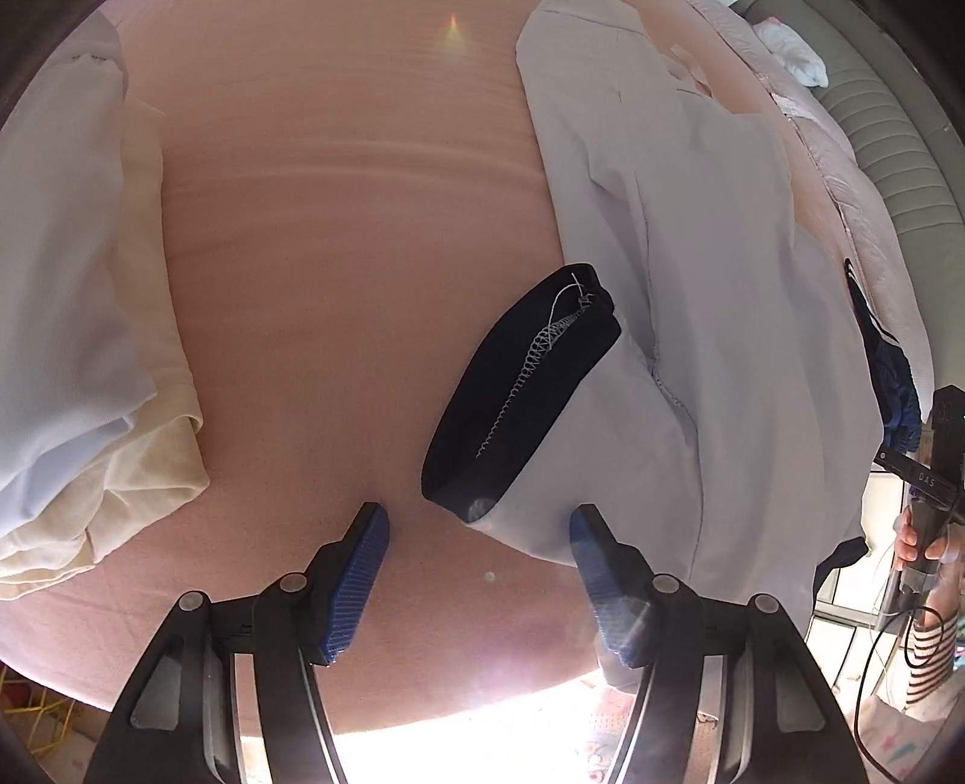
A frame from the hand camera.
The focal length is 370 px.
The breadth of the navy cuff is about 4 cm.
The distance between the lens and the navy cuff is 12 cm.
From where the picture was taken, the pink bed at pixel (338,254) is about 12 cm away.
